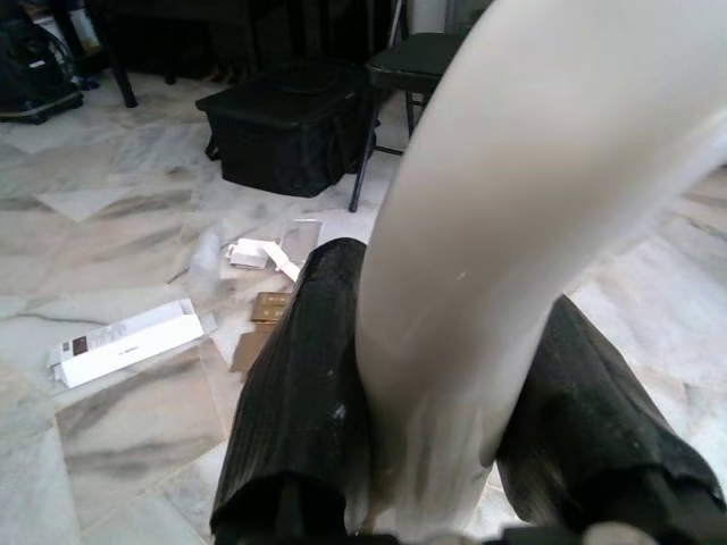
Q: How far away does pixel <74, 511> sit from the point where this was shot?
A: 71.2 centimetres.
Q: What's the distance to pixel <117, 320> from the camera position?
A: 97.9 centimetres.
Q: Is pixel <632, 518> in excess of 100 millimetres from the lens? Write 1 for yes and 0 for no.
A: 0
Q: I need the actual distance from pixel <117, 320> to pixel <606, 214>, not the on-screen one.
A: 108.4 centimetres.
